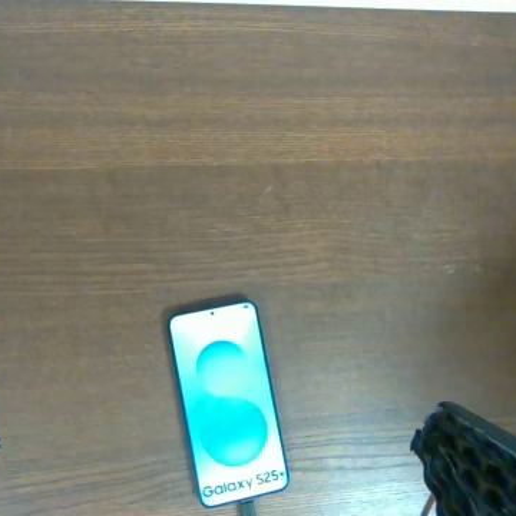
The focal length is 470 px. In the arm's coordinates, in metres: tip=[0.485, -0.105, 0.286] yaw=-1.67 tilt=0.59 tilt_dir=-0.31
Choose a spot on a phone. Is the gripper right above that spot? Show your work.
Phone: at (215, 334)
Spot straight below the gripper: (163, 339)
Offset right in the picture ≈ 0.042 m
Offset up in the picture ≈ 0.005 m
Picture right, in the arm's axes = (cos(yaw), sin(yaw)) = (cos(-1.67), sin(-1.67)) = (-0.099, -0.995)
Picture up, in the arm's axes = (-sin(yaw), cos(yaw)) = (0.995, -0.099)
Move = offset right × picture right + offset up × picture up = 0.042 × (-0.099, -0.995) + 0.005 × (0.995, -0.099) = (0.001, -0.042) m
Target = tip + move = (0.485, -0.105) + (0.001, -0.042) = (0.486, -0.147) m
Length of the move = √(0.001² + (-0.042)²) = 0.042 m
Lined up (within 0.02 m)? 0.042 ≥ 0.02, so no
